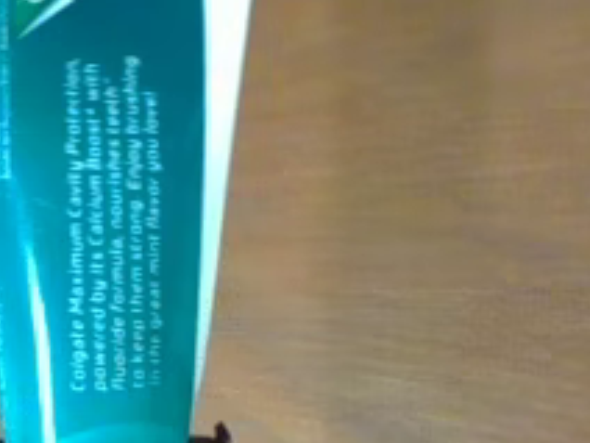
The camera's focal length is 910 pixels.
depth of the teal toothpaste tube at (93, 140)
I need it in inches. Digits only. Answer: 2.9
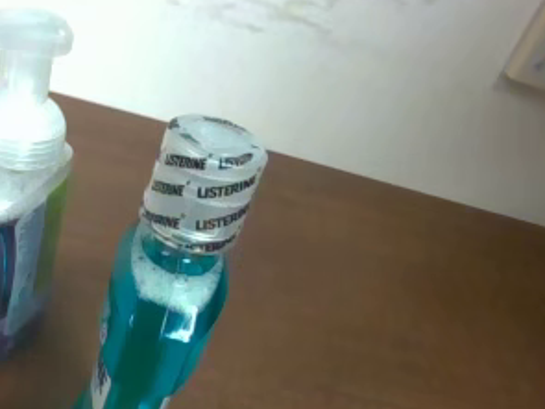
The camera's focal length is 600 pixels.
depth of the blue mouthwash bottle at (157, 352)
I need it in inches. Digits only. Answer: 7.2
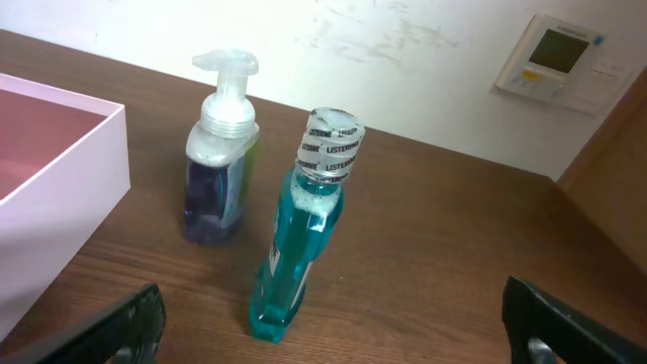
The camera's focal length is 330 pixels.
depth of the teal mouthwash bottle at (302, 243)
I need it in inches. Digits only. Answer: 7.5
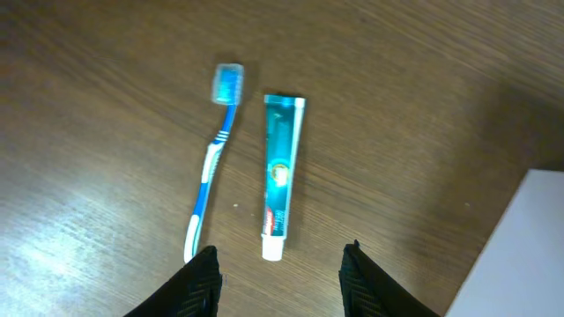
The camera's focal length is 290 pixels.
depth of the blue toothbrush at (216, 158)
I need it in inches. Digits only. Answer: 10.3
